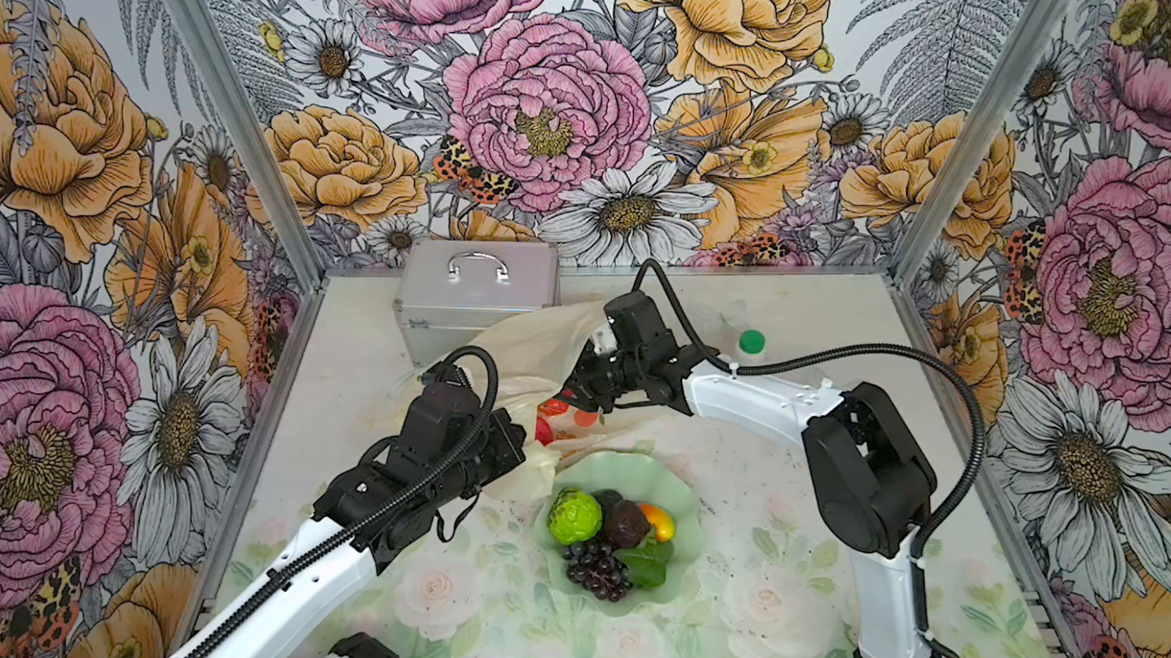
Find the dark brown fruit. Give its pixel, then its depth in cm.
(627, 524), 81.0 cm
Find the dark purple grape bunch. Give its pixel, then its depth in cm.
(592, 564), 79.5 cm
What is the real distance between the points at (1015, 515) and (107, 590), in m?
1.254
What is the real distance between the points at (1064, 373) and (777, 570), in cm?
48.9
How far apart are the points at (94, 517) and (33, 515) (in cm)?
8.4
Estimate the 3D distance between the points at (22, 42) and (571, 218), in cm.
78.8
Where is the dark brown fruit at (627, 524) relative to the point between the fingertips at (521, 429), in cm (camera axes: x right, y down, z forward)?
13.6, 12.9, 2.4
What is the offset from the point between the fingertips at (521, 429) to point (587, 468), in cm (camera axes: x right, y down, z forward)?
8.3, 7.7, 12.2
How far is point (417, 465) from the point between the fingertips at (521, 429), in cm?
22.6
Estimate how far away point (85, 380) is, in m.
0.704
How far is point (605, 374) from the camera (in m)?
0.822
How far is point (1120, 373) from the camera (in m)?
0.782
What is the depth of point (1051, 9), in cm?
87.2
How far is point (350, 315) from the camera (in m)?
1.174
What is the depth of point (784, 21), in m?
0.920
